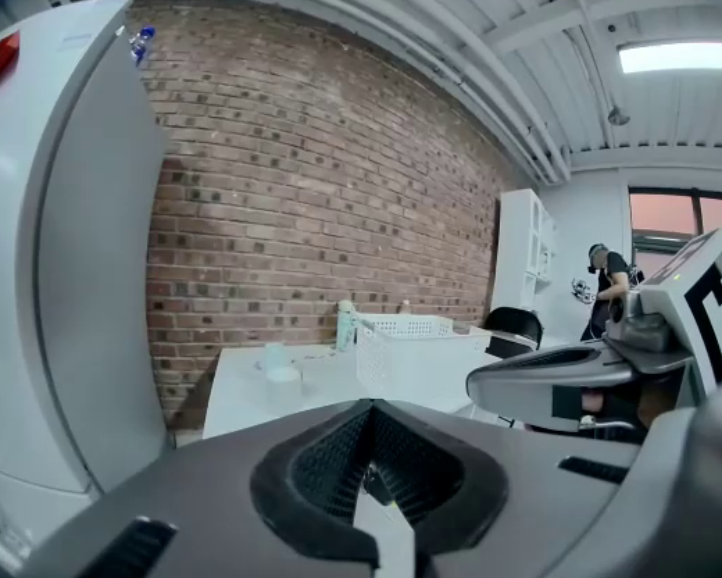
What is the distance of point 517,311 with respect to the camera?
4.360ft

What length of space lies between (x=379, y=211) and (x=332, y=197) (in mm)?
253

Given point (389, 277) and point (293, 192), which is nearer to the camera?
point (293, 192)

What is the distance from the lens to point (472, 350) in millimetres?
528

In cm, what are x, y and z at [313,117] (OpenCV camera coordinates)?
(-22.1, -77.8, 79.9)

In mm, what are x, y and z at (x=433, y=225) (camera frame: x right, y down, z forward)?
(441, -389, 1215)

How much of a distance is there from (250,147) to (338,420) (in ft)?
3.21

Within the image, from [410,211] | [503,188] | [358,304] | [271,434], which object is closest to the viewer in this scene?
[271,434]

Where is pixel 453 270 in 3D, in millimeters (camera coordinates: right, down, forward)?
(624, -131, 1346)

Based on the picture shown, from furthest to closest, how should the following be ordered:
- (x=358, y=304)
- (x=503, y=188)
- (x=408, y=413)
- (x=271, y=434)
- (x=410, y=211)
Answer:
(x=503, y=188)
(x=410, y=211)
(x=358, y=304)
(x=408, y=413)
(x=271, y=434)

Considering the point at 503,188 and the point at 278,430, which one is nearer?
the point at 278,430

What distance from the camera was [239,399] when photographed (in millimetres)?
454

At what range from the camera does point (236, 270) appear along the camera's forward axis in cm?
74.3

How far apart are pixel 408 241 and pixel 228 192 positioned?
889 millimetres

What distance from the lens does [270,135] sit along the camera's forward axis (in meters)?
0.73

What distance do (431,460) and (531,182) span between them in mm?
3201

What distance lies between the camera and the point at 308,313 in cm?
90.3

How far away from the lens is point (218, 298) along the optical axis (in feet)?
2.36

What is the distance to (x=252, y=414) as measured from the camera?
40.8 cm

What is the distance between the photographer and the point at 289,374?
1.485ft

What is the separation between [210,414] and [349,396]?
13.92 inches

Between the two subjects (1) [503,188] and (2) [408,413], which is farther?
(1) [503,188]

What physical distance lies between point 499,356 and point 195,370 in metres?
1.84
